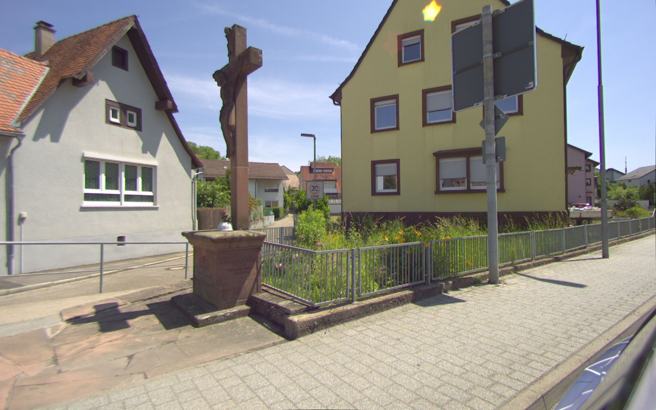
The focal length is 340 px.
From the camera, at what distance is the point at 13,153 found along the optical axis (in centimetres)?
1010

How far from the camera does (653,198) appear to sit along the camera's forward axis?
57220mm

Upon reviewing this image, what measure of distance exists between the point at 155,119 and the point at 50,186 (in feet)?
16.4

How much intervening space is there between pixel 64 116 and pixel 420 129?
44.2ft

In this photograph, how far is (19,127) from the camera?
34.0 ft

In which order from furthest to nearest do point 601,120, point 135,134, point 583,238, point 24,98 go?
1. point 135,134
2. point 24,98
3. point 583,238
4. point 601,120

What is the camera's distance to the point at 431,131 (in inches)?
576

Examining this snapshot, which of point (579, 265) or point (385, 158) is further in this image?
point (385, 158)

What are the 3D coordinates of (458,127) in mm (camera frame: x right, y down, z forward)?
(5576, -2924, 14075)

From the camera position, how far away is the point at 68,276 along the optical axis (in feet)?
33.2

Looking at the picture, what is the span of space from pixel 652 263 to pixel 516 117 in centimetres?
686

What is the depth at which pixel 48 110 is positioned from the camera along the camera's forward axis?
1111 centimetres

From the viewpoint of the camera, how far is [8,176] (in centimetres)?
1009

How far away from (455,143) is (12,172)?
50.4 ft

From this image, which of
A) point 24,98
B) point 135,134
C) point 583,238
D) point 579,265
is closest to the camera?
point 579,265

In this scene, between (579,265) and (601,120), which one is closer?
(579,265)

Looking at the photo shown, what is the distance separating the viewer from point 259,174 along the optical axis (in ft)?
185

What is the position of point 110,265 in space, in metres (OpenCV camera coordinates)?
(-7.41, 2.15, 11.82)

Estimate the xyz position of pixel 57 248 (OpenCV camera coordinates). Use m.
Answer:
(-8.77, 1.50, 11.17)

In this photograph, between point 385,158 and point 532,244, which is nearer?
point 532,244

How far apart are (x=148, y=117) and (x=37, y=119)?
4.09m

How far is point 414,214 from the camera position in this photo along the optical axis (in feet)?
48.9

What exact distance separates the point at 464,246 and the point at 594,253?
5603mm
